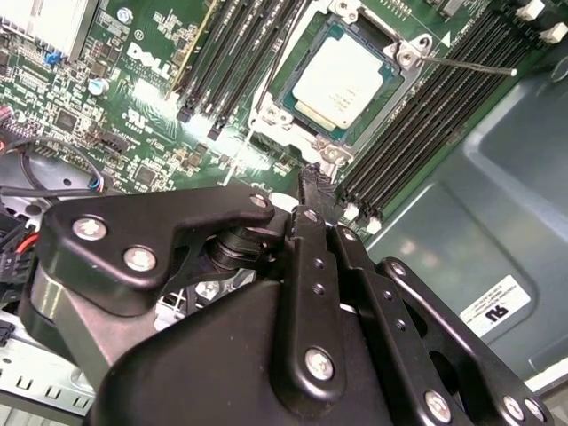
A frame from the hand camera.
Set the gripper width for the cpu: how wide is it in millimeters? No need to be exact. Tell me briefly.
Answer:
Close to 43 mm.
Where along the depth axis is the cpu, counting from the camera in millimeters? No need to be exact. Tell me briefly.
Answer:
The cpu sits about 204 mm away.
